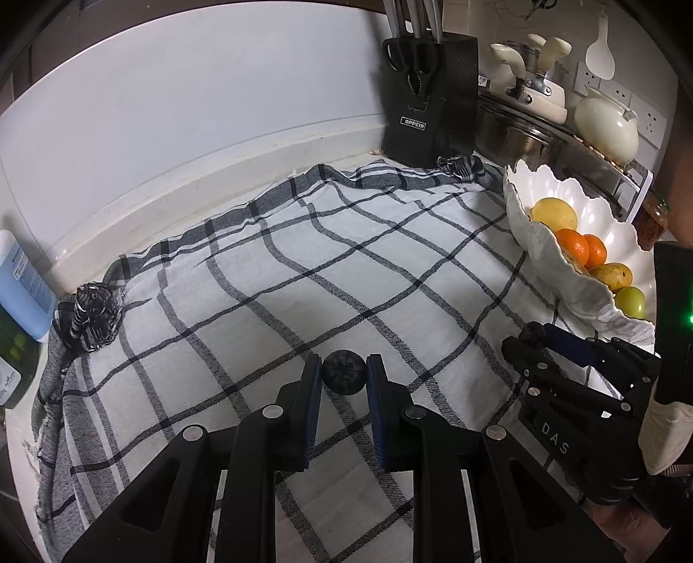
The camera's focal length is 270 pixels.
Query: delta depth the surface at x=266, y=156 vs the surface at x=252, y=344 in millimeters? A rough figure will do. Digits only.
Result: 119
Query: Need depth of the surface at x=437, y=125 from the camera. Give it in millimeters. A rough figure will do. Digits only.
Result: 297
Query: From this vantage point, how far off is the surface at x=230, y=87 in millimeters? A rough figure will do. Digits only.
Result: 213
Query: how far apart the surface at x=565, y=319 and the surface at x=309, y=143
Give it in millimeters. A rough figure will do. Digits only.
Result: 369
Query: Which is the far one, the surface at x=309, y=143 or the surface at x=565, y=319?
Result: surface at x=309, y=143
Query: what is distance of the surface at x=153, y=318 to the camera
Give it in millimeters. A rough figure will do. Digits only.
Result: 181
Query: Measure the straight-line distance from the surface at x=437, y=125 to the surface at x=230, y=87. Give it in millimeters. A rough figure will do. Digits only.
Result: 270
